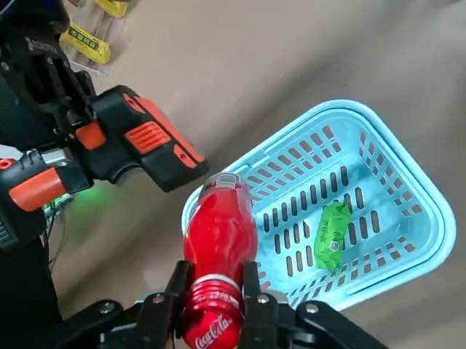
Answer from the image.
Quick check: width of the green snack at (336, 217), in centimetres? Approximately 4.2 cm
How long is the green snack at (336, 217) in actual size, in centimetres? Approximately 11.8 cm
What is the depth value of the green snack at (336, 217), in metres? Approximately 0.464 m
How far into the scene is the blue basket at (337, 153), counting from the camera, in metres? Approximately 0.501 m
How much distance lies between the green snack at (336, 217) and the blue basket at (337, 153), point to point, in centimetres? Approximately 11.7 cm
